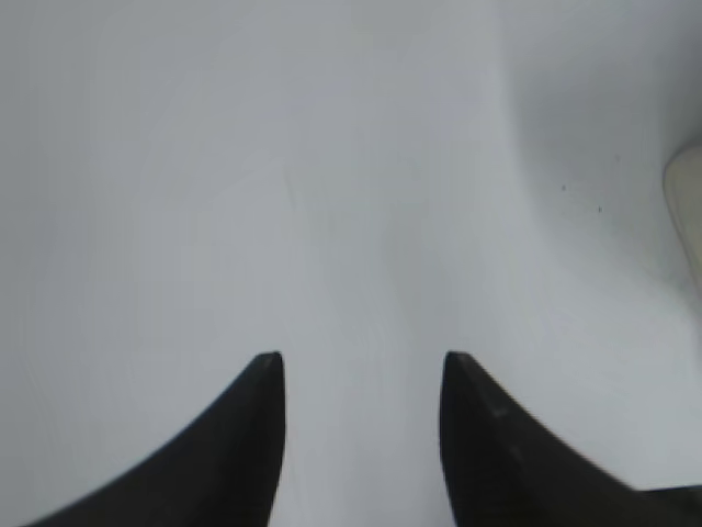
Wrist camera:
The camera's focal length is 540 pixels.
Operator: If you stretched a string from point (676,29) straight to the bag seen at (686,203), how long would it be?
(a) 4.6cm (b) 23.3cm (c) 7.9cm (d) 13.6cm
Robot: d
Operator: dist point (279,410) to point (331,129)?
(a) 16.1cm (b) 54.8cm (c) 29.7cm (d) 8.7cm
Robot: c
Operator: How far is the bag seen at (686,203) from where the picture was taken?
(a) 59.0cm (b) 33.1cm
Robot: b
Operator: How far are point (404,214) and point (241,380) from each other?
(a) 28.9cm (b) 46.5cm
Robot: a
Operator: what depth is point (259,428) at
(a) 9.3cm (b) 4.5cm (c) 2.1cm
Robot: a
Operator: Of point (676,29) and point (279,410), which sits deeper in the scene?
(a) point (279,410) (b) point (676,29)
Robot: b
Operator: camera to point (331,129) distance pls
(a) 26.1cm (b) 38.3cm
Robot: b
